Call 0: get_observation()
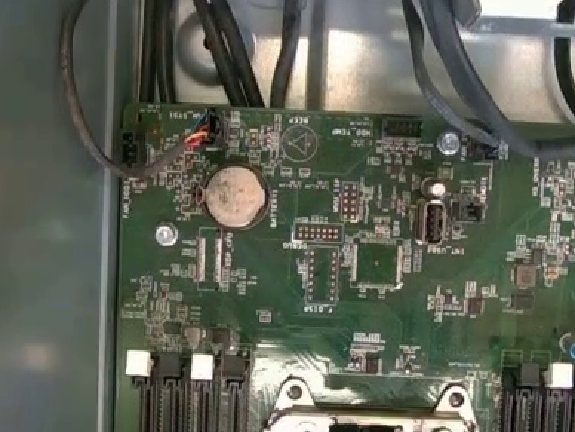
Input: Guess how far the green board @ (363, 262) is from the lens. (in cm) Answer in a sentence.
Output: The green board @ (363, 262) lies at roughly 20.0 centimeters from the camera.
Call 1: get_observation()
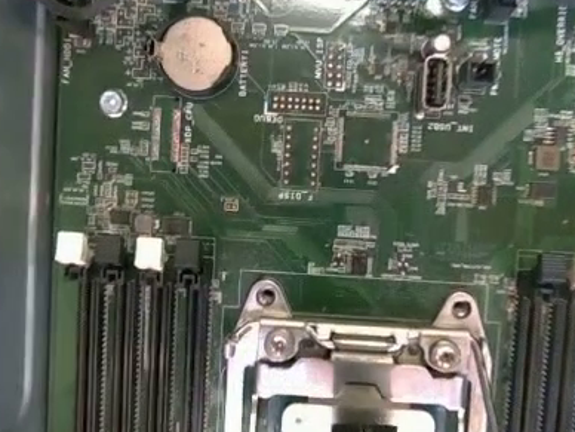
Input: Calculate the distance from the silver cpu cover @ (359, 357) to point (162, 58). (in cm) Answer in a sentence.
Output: The distance from the silver cpu cover @ (359, 357) to point (162, 58) is 9.8 centimeters.
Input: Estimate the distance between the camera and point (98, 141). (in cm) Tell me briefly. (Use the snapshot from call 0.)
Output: Point (98, 141) sits 18.9 centimeters from the camera.
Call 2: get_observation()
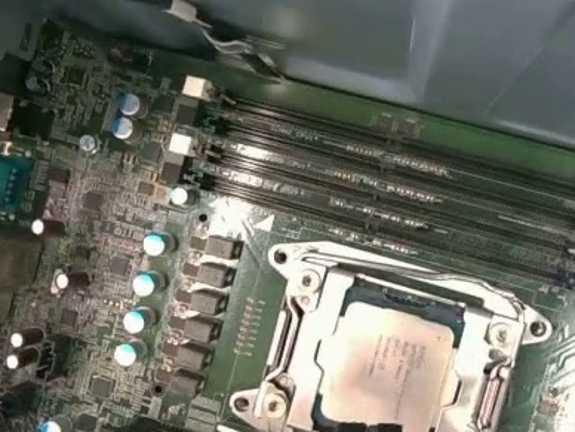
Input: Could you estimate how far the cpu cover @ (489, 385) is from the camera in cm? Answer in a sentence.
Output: The distance between the camera and the cpu cover @ (489, 385) comes out to 19.6 centimeters.
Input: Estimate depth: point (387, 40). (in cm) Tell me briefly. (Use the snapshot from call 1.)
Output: The photo places point (387, 40) at a depth of 16.4 centimeters.
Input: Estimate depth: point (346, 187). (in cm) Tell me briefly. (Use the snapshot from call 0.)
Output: Point (346, 187) appears at a camera distance of 20.0 centimeters.
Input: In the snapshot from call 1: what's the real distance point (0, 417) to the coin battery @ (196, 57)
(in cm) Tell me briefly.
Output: Point (0, 417) and the coin battery @ (196, 57) are 10.8 centimeters apart.
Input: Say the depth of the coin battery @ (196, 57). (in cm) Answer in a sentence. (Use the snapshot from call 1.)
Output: In camera coordinates, the coin battery @ (196, 57) has a depth of 16.2 centimeters.
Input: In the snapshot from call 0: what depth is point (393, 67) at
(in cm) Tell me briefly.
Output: Point (393, 67) sits 21.1 centimeters from the camera.
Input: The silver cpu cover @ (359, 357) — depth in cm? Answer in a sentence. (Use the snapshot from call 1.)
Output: The silver cpu cover @ (359, 357) appears at a camera distance of 16.2 centimeters.
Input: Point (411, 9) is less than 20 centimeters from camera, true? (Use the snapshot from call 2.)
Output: Yes
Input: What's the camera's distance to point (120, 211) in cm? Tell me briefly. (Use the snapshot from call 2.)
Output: The camera depth at point (120, 211) is 22.5 centimeters.
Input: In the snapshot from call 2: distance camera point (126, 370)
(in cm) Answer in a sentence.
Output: By my estimate, point (126, 370) is 22.4 centimeters from the camera.
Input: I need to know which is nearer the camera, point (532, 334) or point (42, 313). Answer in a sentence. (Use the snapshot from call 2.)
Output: When point (532, 334) and point (42, 313) are compared by distance to the camera, the closer is point (532, 334).
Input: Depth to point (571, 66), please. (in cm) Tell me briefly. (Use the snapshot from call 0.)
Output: Point (571, 66) is at a depth of 20.5 centimeters.
